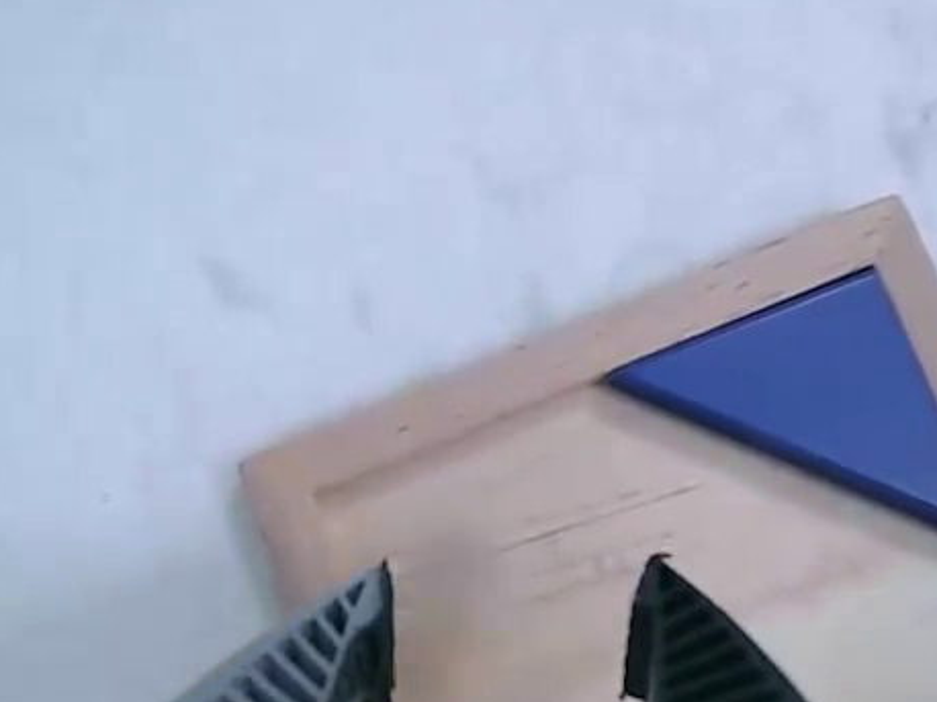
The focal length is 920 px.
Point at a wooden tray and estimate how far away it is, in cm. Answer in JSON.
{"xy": [514, 486], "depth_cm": 15.7}
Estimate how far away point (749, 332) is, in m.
0.151
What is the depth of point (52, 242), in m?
0.164
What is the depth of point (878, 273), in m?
0.154
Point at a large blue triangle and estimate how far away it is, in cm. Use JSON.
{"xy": [813, 377], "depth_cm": 15.0}
